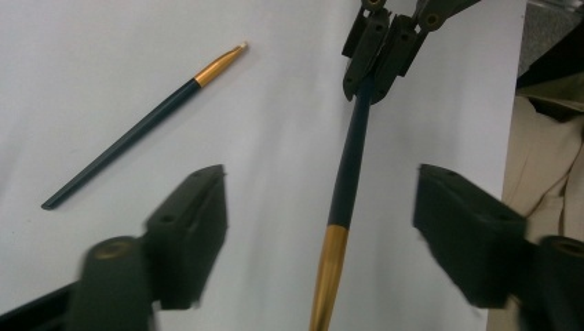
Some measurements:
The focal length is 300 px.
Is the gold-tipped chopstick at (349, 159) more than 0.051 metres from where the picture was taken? yes
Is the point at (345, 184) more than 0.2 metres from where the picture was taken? no
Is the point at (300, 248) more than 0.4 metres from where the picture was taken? no
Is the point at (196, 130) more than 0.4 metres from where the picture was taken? no
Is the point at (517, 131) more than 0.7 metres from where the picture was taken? no
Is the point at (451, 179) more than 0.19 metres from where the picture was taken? no
